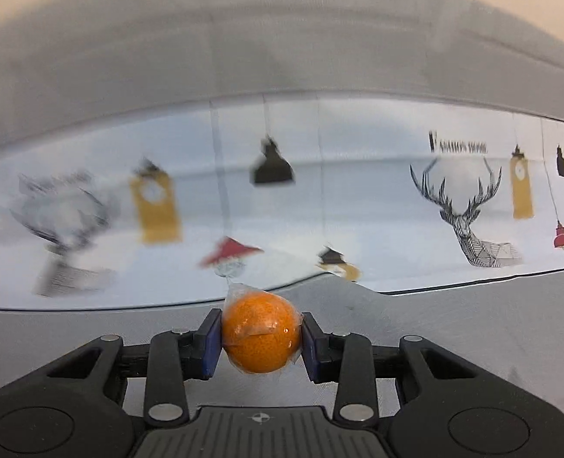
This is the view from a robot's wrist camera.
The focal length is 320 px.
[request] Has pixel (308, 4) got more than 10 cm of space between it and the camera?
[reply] yes
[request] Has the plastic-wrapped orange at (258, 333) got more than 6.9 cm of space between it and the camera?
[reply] yes
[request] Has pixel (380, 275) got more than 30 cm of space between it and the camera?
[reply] yes
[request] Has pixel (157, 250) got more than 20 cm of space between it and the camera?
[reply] yes
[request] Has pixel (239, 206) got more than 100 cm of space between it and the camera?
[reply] no
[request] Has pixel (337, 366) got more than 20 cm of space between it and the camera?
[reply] no
